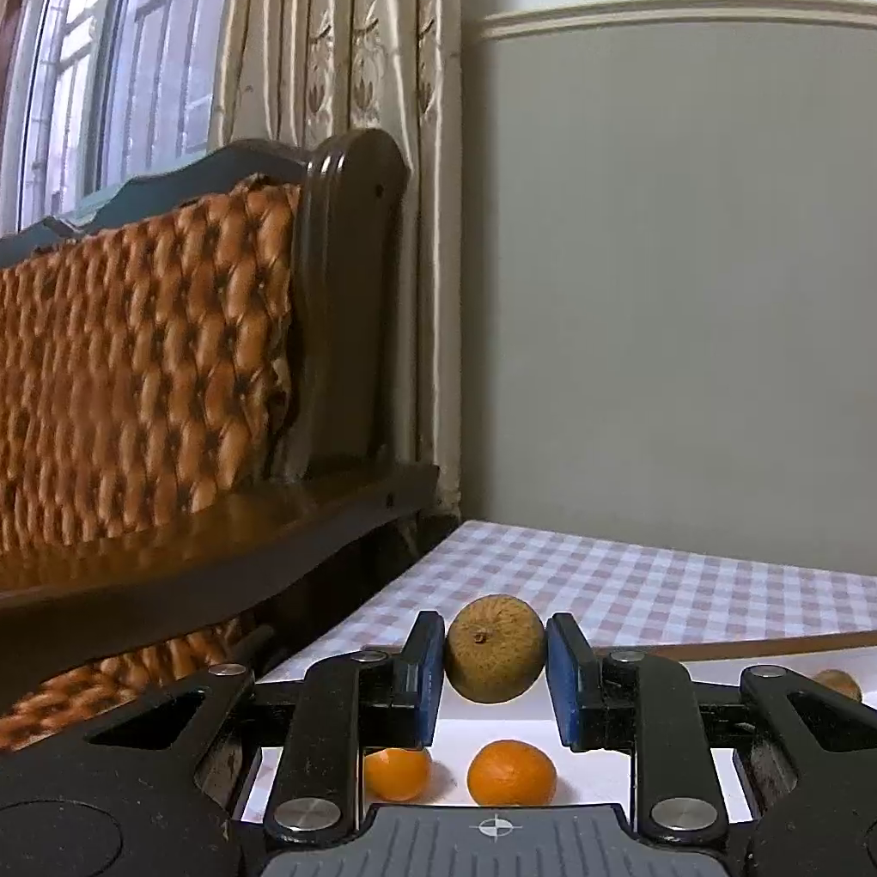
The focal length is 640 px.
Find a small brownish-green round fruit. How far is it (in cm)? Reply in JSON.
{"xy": [494, 646], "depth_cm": 12.8}
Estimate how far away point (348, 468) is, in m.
0.56
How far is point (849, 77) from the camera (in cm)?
45.1
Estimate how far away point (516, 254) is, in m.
0.63
